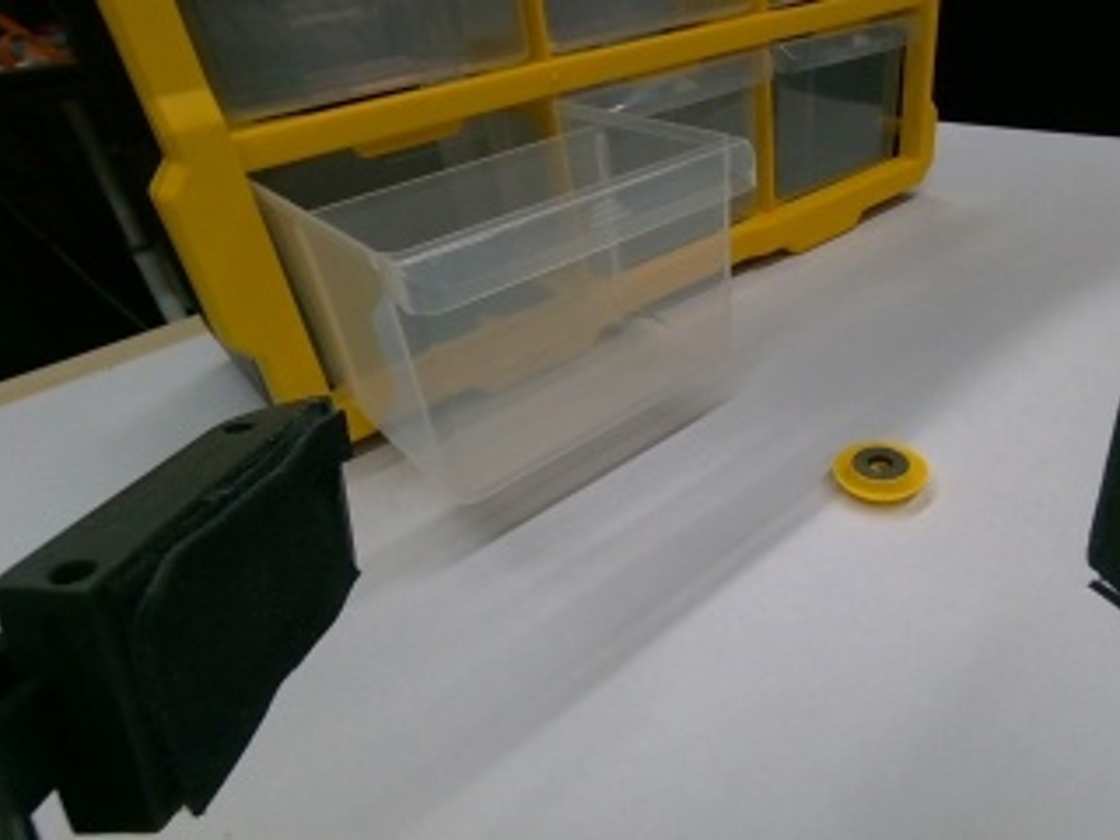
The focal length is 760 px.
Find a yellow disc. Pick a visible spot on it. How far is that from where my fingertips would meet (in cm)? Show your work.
Where the fingertips would meet: at (736, 433), depth ≈ 11.2 cm
Yellow disc: at (883, 470), depth ≈ 24.6 cm
Ahead = object depth - fingertip depth = 24.6 - 11.2 = 13.4 cm
Right of the fingertips ≈ 6.0 cm
Down from the fingertips ≈ 1.4 cm
Distance = √(ahead² + right² + down²) = √(13.4² + 6.0² + 1.4²) = 14.7 cm
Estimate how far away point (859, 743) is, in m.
0.171
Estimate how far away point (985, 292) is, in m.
0.359
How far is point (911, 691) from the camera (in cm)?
18.0
